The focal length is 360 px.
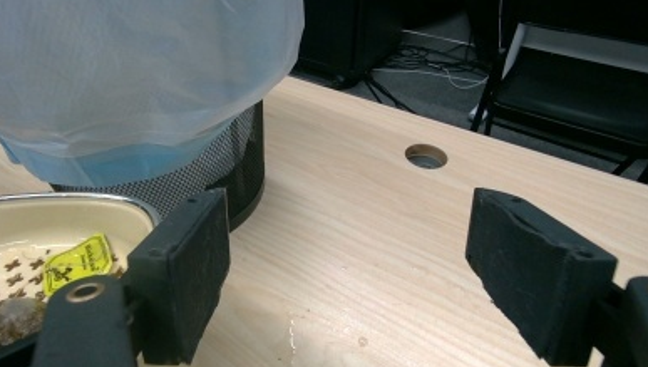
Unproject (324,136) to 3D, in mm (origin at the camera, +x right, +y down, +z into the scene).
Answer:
(0, -59, 458)

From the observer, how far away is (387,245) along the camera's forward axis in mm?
328

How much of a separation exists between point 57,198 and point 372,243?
0.237m

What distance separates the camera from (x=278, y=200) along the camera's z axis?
1.209 feet

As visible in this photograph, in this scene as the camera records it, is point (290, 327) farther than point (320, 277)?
No

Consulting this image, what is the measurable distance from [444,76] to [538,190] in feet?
6.044

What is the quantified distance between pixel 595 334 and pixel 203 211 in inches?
3.27

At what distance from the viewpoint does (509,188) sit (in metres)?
0.389

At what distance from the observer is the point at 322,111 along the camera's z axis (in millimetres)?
506

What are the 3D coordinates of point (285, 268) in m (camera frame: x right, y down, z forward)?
(-0.033, 0.072, 0.305)

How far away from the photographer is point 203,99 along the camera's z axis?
21.2 cm

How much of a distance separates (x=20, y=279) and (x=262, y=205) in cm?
20.9

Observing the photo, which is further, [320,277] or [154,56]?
[320,277]

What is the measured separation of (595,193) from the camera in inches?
15.23

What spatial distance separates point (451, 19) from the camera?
7.287 feet

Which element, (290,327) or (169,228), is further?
(290,327)

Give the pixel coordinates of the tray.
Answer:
(64, 211)

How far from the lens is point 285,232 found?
13.25 inches
